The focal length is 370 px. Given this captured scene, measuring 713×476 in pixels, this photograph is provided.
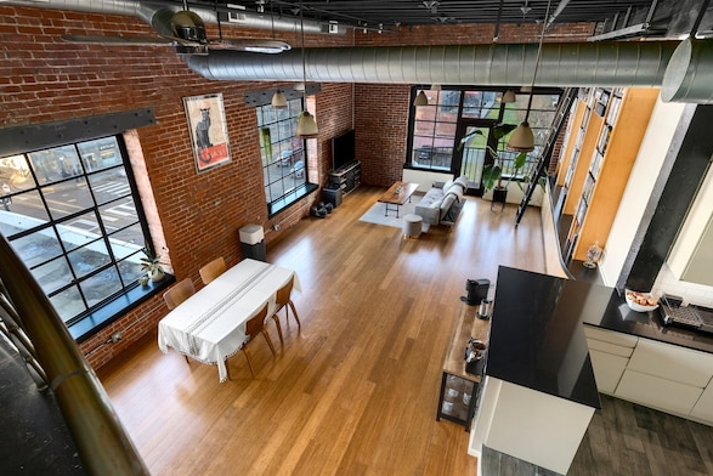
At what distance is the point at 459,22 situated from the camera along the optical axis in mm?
6928

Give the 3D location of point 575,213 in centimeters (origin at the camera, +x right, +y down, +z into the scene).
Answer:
(350, -40, 604)

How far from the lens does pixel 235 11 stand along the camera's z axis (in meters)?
4.11

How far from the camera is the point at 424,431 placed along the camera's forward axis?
354cm

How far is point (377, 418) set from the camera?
144 inches

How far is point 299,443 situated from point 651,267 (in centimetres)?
365

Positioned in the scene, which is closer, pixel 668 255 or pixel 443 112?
pixel 668 255

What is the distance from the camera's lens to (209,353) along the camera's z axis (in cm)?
361

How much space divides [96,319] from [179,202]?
5.27ft

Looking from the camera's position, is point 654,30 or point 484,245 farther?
point 484,245

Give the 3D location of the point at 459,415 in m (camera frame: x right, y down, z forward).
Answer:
(0.98, 1.69, 3.59)

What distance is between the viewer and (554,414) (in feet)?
9.30

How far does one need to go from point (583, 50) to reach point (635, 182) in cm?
159

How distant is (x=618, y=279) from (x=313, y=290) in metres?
3.74

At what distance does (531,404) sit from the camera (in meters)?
2.87

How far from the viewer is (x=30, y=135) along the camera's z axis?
10.00ft

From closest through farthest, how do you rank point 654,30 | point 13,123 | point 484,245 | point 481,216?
point 13,123 → point 654,30 → point 484,245 → point 481,216

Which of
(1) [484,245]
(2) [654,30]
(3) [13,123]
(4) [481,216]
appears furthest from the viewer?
(4) [481,216]

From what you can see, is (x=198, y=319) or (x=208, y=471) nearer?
(x=208, y=471)

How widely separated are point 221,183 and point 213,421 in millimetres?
3112

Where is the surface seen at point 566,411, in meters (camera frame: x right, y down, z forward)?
(1.53, 1.26, 2.78)

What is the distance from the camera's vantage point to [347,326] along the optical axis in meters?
4.85

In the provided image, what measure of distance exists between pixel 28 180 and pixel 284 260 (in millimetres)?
3623
